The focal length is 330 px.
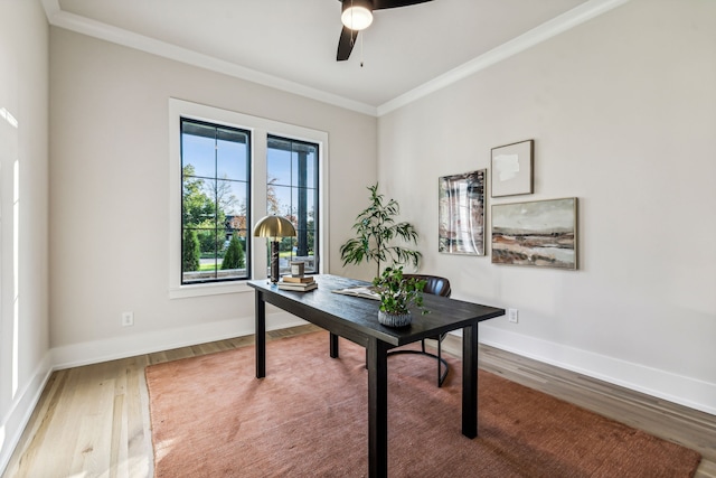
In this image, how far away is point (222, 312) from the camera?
353 cm

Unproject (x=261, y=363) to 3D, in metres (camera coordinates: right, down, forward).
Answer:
(-0.75, 0.96, 2.58)

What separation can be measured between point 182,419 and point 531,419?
209 centimetres

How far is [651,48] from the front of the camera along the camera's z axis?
2.30 meters

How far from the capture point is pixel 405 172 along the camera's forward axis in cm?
427

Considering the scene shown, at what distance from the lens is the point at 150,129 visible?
10.2ft

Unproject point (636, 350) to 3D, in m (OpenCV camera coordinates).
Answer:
(1.99, 0.80, 2.38)

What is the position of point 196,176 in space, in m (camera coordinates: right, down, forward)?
(-1.67, -0.65, 3.43)

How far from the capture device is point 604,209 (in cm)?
252

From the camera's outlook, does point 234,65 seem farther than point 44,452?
Yes

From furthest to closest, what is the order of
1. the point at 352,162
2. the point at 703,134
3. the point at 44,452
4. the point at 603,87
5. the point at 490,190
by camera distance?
the point at 352,162 → the point at 490,190 → the point at 603,87 → the point at 703,134 → the point at 44,452

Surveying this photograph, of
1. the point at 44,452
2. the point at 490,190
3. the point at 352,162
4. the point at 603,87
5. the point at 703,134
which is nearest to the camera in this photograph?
the point at 44,452

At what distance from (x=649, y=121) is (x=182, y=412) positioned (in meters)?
3.66

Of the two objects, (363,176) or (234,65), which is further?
(363,176)

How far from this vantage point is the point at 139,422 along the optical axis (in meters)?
1.98

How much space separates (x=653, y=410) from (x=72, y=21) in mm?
5129

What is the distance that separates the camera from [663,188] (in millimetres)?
2250

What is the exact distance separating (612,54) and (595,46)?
0.49 ft

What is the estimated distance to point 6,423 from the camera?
165 cm

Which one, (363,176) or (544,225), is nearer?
(544,225)

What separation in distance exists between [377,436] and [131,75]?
11.6 ft

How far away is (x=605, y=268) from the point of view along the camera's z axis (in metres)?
2.52

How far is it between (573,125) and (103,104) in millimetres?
3973
